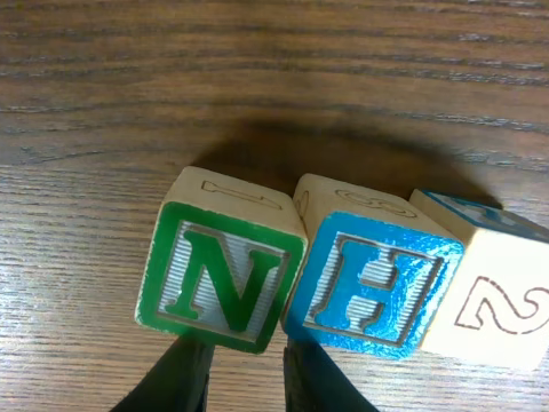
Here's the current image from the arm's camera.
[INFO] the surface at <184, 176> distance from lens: 3.3 inches
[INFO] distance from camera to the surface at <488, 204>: 4.2 inches
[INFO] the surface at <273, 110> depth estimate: 3.7 inches
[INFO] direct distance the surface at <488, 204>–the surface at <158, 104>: 3.7 inches
